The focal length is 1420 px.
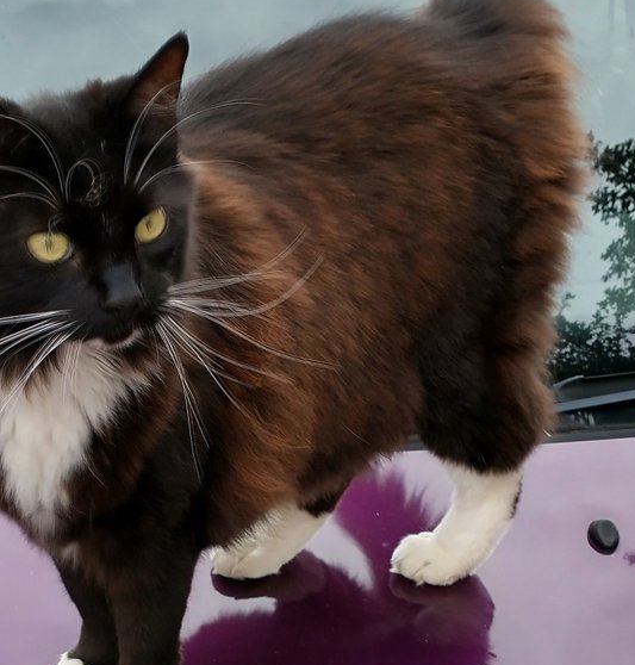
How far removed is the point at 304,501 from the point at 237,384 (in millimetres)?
221

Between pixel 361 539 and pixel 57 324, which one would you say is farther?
pixel 361 539

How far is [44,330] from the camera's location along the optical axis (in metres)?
1.41

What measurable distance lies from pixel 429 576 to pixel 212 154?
1.77 ft

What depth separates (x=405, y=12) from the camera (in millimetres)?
1909

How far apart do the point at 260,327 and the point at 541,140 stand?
0.44m

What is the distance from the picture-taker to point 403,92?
168cm

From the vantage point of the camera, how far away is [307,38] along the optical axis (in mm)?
1769

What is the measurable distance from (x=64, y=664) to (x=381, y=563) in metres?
0.40

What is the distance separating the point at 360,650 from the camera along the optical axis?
1.51m

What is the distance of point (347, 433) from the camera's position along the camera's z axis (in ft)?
5.31

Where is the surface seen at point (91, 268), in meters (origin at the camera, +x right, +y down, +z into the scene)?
(-0.23, -0.07, 1.45)

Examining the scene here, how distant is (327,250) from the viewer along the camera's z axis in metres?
1.58

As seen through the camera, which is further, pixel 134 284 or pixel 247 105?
pixel 247 105

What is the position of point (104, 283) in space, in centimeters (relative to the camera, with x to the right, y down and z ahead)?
(-22, -5, 144)

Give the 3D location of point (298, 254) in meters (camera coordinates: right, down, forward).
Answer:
(-0.02, -0.09, 1.56)

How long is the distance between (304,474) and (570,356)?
17.8 inches

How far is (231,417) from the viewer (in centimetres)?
151

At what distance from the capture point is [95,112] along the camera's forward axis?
1485 millimetres

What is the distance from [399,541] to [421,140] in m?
0.47
